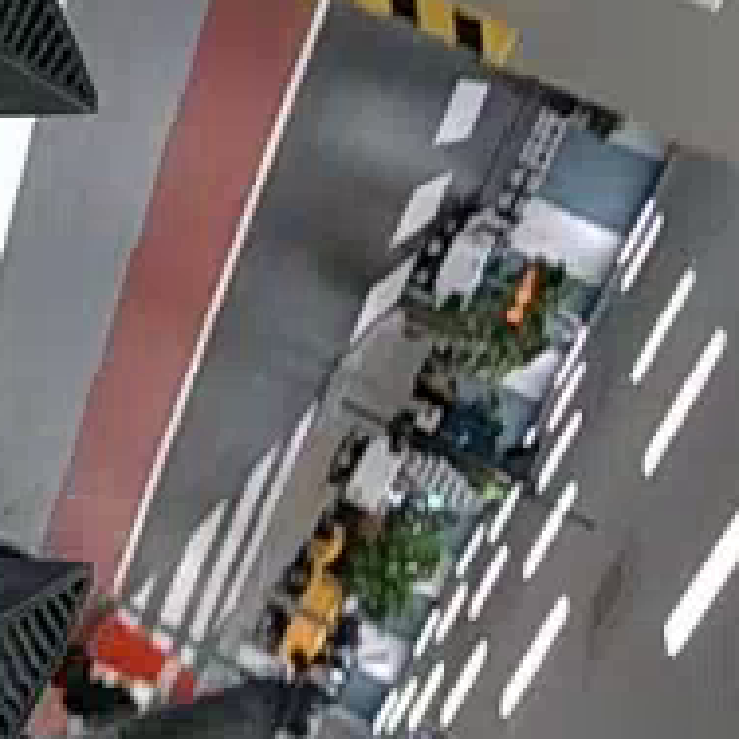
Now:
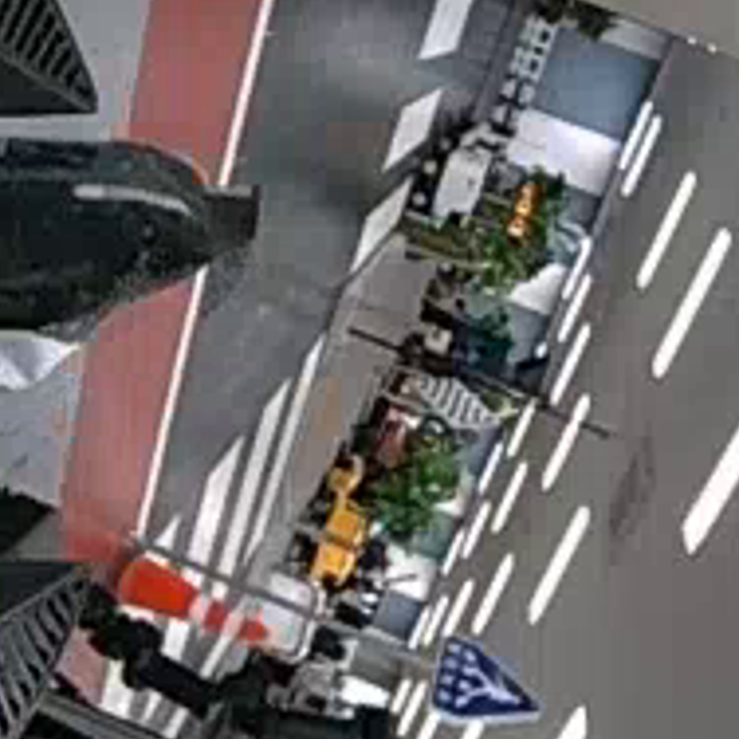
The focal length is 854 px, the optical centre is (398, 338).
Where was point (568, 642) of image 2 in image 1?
[539, 738]
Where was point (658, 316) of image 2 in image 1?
[650, 412]
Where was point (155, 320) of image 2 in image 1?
[151, 380]
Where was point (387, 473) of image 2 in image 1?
[366, 548]
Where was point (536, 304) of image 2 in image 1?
[528, 390]
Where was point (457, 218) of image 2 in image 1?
[458, 299]
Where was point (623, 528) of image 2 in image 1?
[604, 623]
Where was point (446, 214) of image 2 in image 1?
[447, 294]
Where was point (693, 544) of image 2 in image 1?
[675, 646]
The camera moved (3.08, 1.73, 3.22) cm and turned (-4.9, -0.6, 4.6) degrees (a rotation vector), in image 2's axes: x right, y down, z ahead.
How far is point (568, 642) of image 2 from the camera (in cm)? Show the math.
Match in image 1: (539, 738)
Lens distortion: small
Without the rotation = (539, 738) rotated by (4.9, 0.6, -4.6) degrees = (571, 641)
Parallax in x = 571 − 568 = 3 px, too small to triangulate
Estimated depth ≈ 645.4 cm
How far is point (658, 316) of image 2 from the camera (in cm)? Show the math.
Match in image 1: (650, 412)
Lens distortion: small
Without the rotation = (650, 412) rotated by (4.9, 0.6, -4.6) degrees = (661, 318)
Parallax in x = 661 − 658 = 3 px, too small to triangulate
Estimated depth ≈ 773.0 cm
